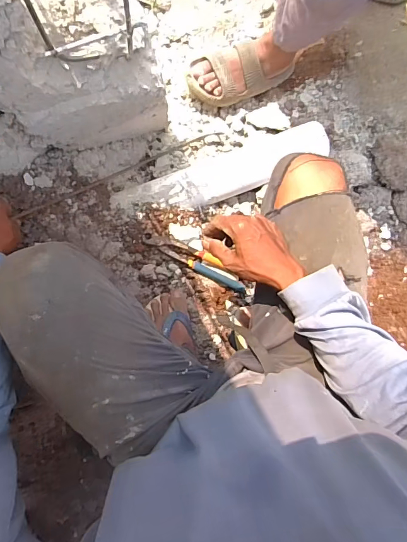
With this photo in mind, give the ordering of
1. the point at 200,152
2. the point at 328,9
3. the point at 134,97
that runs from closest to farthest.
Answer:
1. the point at 134,97
2. the point at 328,9
3. the point at 200,152

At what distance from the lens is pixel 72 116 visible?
0.556 meters

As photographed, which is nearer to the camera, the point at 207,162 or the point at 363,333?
the point at 363,333

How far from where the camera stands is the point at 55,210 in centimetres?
67.2

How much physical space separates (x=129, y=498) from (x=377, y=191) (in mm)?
825

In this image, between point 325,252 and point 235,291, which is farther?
point 235,291

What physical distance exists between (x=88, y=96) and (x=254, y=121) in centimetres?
53.6

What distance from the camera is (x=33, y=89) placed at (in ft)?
1.553

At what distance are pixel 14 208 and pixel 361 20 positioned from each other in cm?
89.7

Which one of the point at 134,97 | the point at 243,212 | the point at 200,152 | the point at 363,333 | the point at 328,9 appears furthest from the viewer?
the point at 200,152

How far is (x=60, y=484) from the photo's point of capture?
2.038 ft

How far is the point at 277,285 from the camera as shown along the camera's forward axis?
48.3 centimetres

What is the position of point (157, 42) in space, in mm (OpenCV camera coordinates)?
(-121, -603, 1001)

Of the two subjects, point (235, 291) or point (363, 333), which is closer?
point (363, 333)

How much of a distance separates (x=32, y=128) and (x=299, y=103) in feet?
2.231

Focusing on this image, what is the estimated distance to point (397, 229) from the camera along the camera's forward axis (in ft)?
2.978

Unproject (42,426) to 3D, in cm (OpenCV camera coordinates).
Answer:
(-26.1, 25.3, 62.9)

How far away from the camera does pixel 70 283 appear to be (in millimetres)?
370

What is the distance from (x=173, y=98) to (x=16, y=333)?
0.774m

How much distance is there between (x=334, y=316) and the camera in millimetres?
454

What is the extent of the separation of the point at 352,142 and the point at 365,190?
14.1cm

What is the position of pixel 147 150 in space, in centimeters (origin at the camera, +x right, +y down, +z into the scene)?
(-12.2, -26.4, 84.1)

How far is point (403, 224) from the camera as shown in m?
0.911
